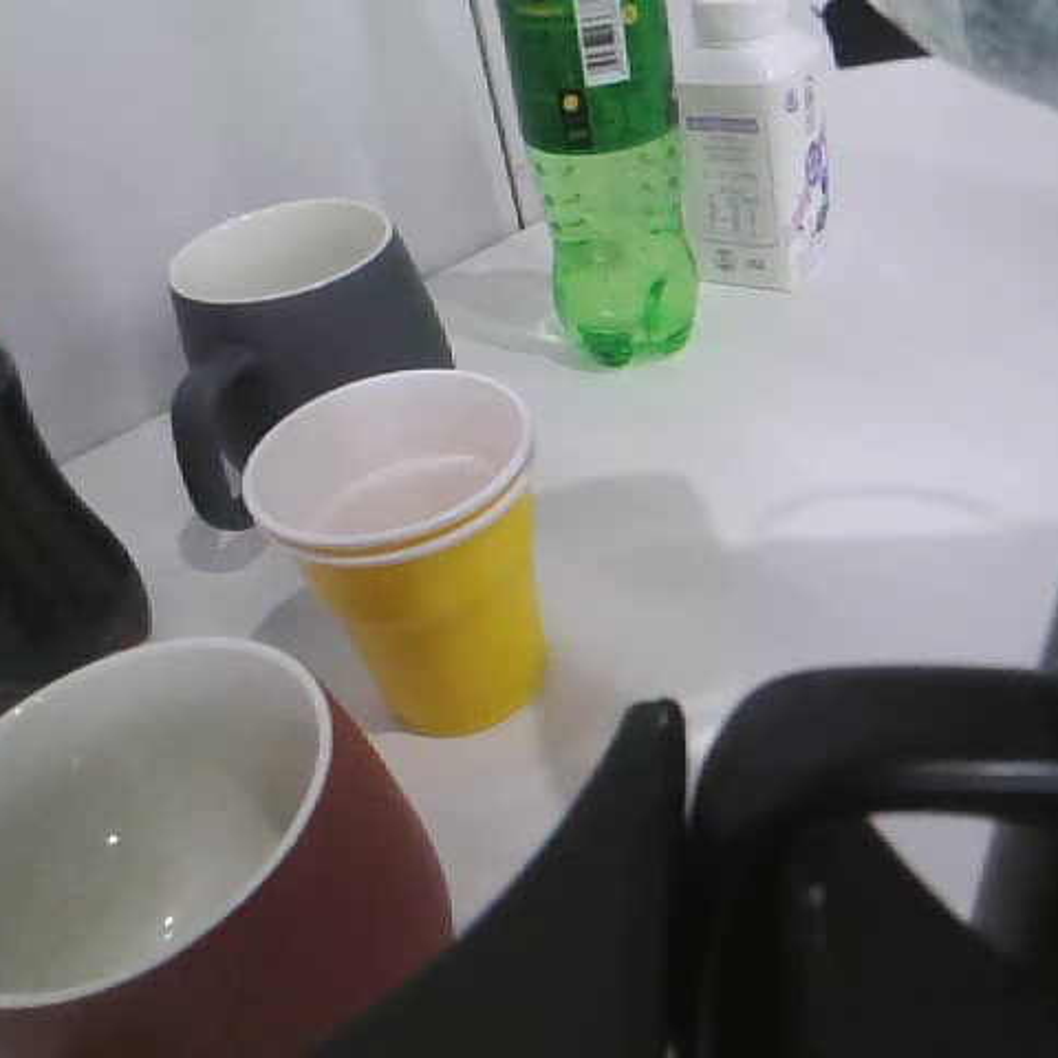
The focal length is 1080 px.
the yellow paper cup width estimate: 60 mm
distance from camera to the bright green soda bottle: 428 mm
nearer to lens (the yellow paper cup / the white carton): the yellow paper cup
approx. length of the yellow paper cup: 101 mm
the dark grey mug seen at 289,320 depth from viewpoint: 361 mm
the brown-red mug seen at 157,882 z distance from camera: 246 mm
